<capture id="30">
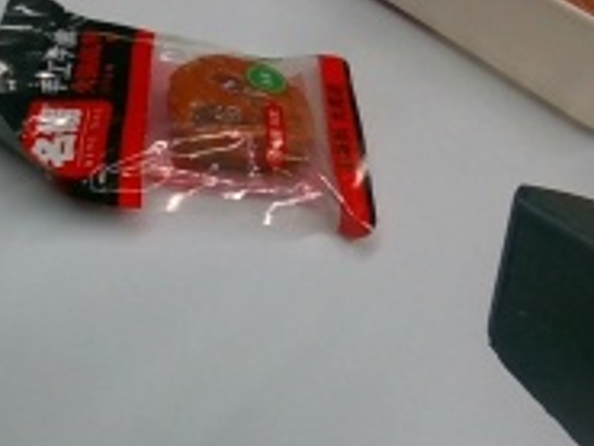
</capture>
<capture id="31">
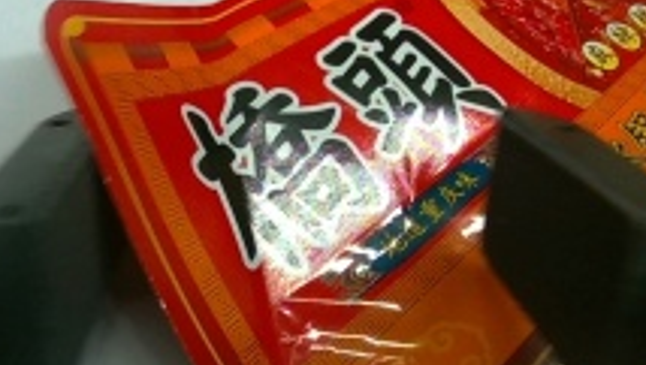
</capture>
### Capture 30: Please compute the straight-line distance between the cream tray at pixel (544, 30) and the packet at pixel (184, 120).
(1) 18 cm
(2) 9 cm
(1) 18 cm

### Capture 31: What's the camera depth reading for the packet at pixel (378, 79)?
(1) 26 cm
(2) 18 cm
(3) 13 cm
(3) 13 cm

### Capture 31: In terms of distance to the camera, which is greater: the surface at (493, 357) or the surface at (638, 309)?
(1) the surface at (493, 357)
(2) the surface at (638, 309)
(1) the surface at (493, 357)

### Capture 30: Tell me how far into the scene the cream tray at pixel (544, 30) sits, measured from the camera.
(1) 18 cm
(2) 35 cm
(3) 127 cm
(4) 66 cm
(2) 35 cm

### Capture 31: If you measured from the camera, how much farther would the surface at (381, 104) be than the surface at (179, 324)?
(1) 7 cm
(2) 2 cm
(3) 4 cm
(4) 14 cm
(3) 4 cm

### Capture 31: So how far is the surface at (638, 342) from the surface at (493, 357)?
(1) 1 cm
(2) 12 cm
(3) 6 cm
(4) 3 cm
(4) 3 cm

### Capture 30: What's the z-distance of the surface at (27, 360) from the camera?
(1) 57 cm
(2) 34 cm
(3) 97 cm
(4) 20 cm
(4) 20 cm

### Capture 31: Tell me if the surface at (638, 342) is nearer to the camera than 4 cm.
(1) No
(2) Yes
(1) No

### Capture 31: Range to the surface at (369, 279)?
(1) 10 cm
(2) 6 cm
(1) 10 cm

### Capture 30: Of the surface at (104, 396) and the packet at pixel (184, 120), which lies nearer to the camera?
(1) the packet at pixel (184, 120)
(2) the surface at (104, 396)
(2) the surface at (104, 396)

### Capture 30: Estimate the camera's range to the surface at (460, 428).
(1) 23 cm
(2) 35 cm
(1) 23 cm

